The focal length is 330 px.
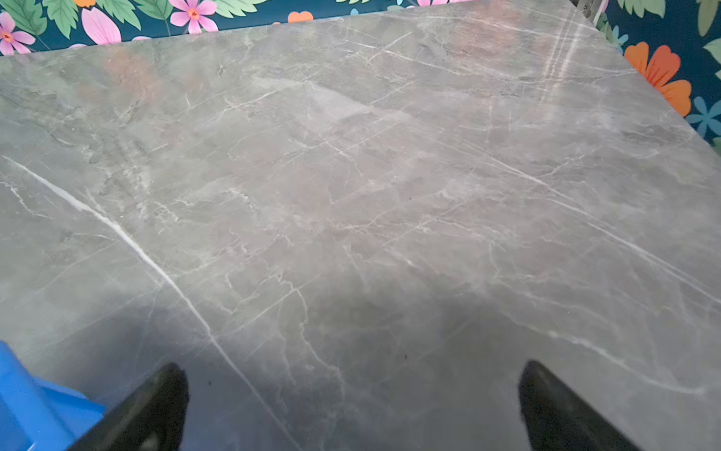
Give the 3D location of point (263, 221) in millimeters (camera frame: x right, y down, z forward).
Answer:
(-64, -4, 218)

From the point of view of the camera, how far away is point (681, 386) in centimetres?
15.8

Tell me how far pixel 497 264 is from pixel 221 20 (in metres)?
0.388

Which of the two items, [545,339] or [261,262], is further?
[261,262]

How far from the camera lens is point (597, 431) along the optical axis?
0.075 metres

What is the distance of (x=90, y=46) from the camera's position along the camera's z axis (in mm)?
391

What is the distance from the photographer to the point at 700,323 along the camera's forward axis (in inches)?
6.71

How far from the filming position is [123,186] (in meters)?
0.243

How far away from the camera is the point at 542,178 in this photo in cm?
22.1

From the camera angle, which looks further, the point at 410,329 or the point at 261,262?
the point at 261,262

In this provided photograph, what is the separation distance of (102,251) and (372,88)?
231 mm

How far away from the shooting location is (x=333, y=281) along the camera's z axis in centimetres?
19.3

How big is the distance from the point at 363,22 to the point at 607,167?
0.265m

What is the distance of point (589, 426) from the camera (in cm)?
7.7

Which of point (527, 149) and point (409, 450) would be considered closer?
point (409, 450)

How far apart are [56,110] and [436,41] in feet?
1.224

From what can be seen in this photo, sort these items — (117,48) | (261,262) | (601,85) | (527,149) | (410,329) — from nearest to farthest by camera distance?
(410,329), (261,262), (527,149), (601,85), (117,48)

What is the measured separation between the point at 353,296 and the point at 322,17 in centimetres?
32.0

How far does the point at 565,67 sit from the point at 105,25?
1.651ft

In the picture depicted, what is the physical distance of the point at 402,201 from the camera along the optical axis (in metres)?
0.219

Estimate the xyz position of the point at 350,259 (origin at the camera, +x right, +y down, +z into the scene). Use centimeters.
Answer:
(-0.6, 1.8, 20.0)

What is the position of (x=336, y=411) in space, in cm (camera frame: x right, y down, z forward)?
(-1.1, 7.8, 16.1)

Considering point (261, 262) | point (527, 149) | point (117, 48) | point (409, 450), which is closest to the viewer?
point (409, 450)
